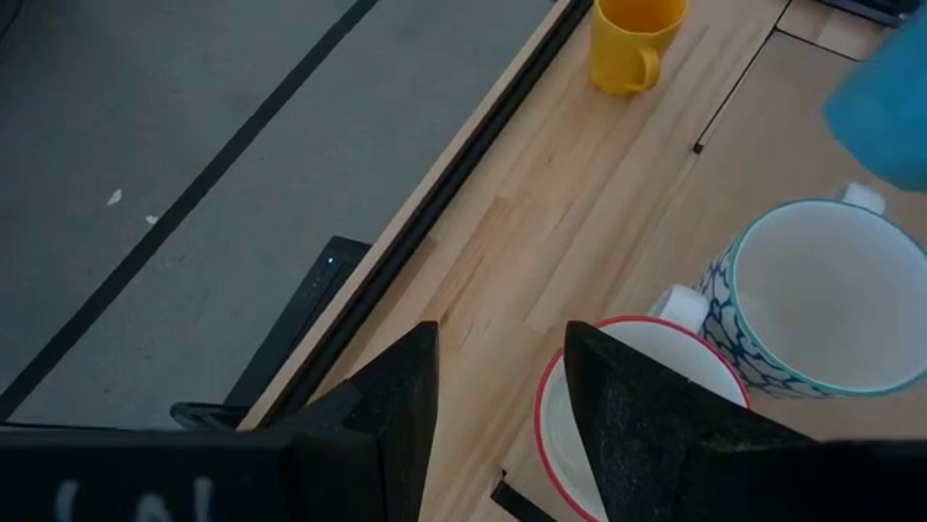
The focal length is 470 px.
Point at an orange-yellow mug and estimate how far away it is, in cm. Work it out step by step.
Position in the image: (635, 35)
Opposite edges: (590, 47), (667, 47)
Apparent size = 667 − 590 = 77 px
Actual size ≈ 7.7 cm
Distance from the camera = focal length × actual size ÷ apparent size = 470 × 7.7 ÷ 77 = 47.0 cm
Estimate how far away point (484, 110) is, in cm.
52.6
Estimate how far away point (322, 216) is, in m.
1.49
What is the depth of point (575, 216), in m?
0.48
